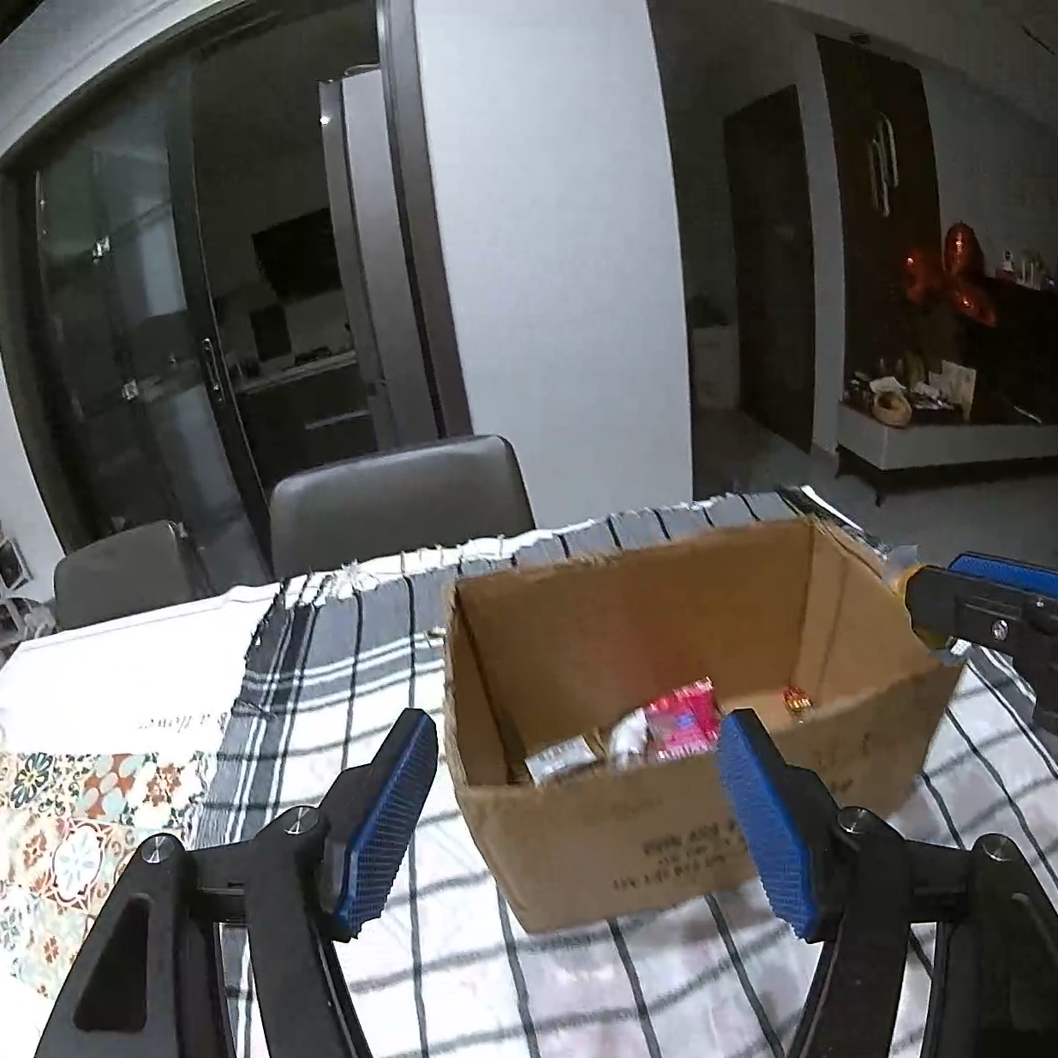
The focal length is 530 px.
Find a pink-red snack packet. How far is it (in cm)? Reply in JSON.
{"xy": [685, 720], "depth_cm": 31.8}
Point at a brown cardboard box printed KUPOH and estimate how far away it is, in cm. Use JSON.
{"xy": [557, 651], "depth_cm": 32.2}
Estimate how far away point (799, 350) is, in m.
2.514
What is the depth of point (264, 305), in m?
2.731
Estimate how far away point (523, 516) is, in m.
0.693
